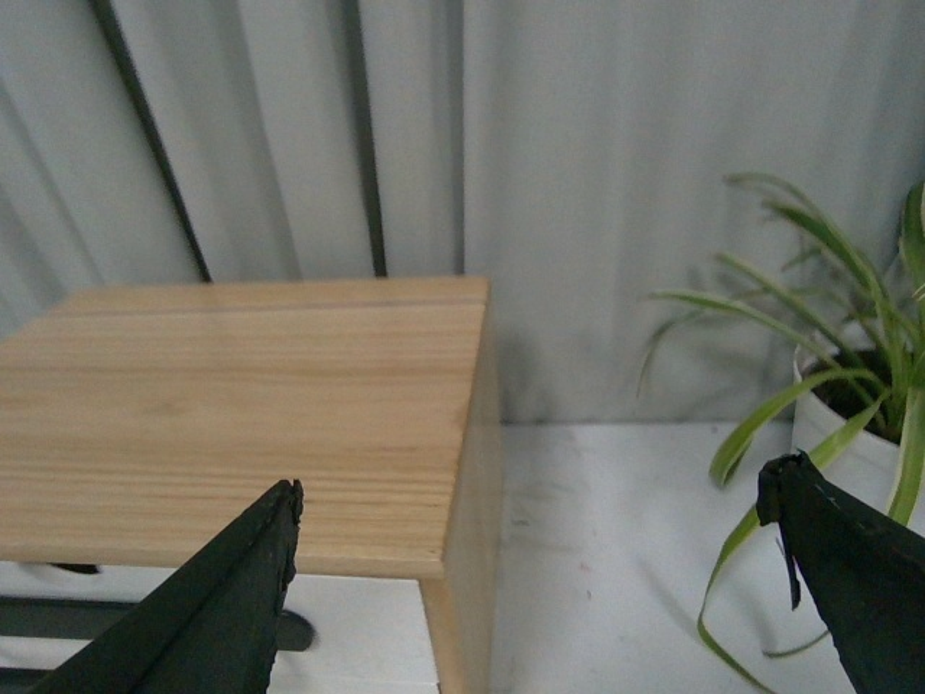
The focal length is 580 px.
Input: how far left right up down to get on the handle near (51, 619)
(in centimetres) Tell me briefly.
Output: 19.8 cm left and 16.8 cm down, roughly.
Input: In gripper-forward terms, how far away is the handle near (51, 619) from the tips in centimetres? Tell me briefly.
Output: 9.0 cm along the approach axis.
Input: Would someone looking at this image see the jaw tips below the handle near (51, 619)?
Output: No.
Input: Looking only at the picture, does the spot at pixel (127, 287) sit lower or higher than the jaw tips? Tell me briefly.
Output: In the picture, the spot at pixel (127, 287) appears higher than the jaw tips.
